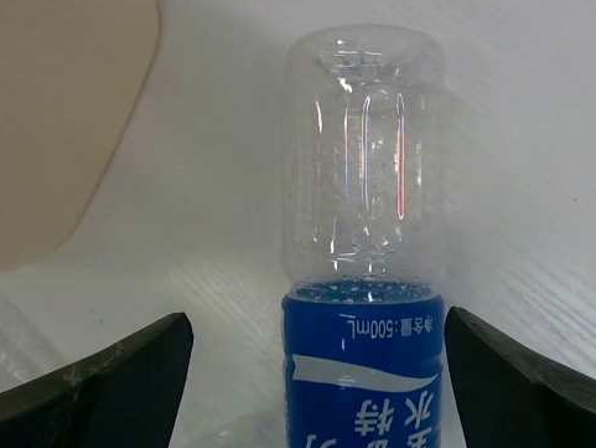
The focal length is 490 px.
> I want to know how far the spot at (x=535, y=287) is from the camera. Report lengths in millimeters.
The spot at (x=535, y=287) sits about 204 mm away.
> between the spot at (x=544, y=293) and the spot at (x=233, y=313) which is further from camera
The spot at (x=233, y=313) is the more distant one.
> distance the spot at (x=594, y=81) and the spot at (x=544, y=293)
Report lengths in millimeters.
93 mm
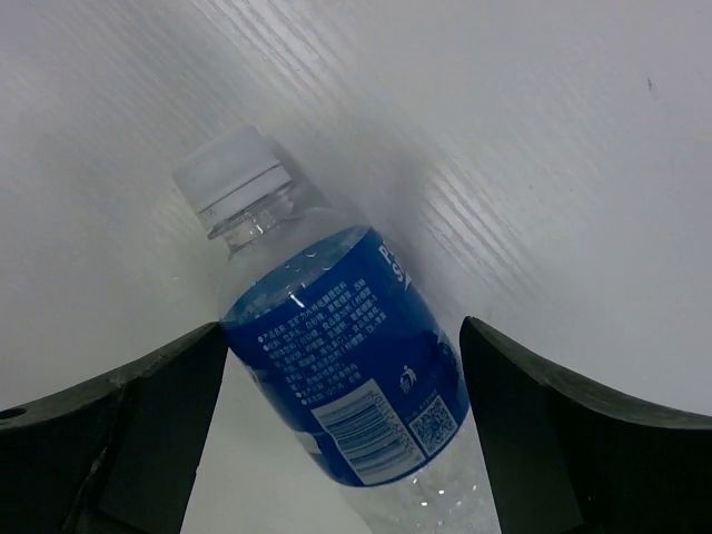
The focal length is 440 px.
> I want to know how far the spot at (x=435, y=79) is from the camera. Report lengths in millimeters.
The spot at (x=435, y=79) sits about 158 mm away.
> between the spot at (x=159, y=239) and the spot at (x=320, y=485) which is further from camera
The spot at (x=320, y=485) is the more distant one.
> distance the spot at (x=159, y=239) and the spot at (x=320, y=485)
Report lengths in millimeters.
135 mm
